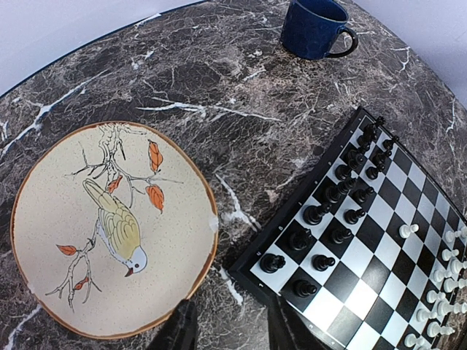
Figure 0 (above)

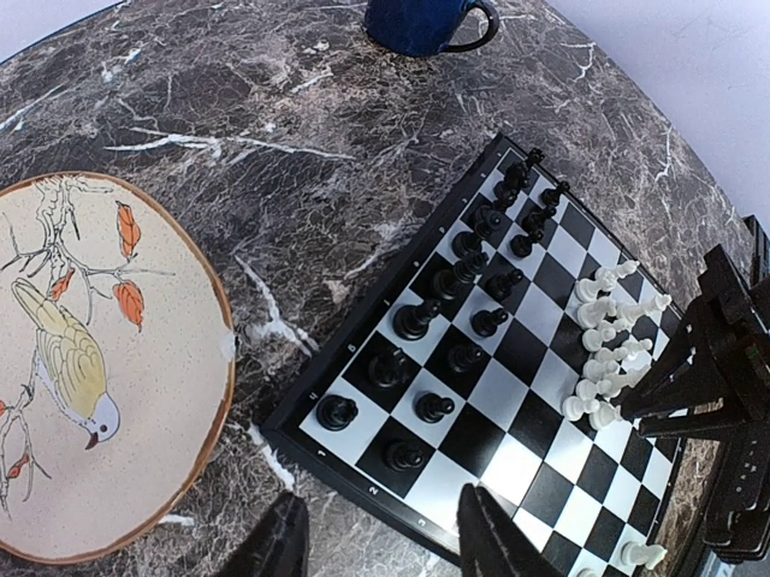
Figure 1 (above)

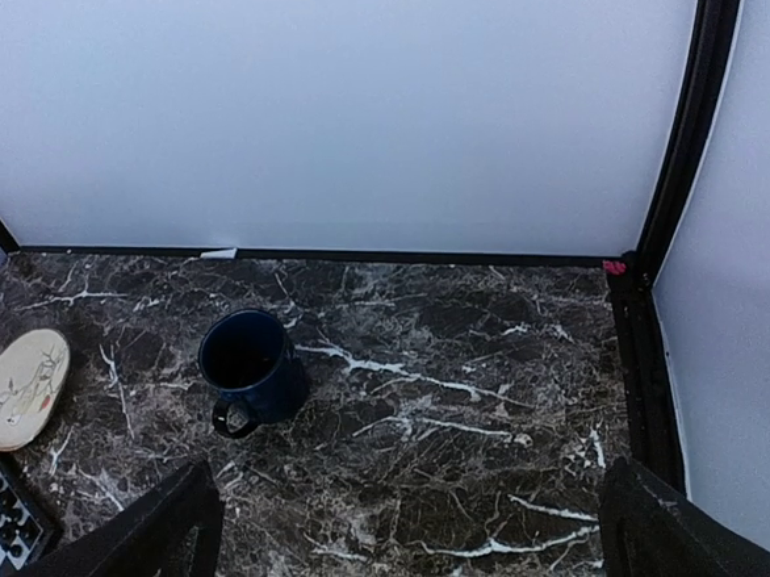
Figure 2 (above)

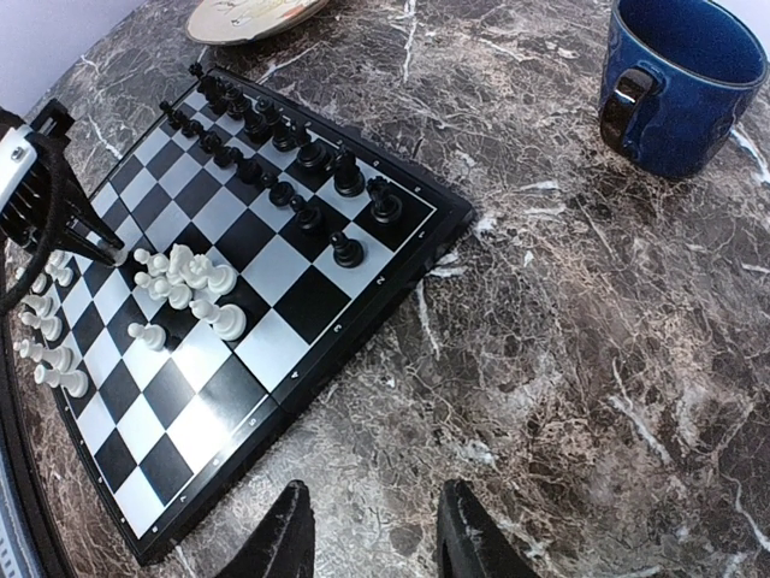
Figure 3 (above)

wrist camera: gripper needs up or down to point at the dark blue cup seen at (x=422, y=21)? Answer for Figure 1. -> up
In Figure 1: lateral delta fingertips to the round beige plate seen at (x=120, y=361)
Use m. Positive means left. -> 0.129
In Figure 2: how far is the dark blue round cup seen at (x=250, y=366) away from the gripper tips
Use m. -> 0.393
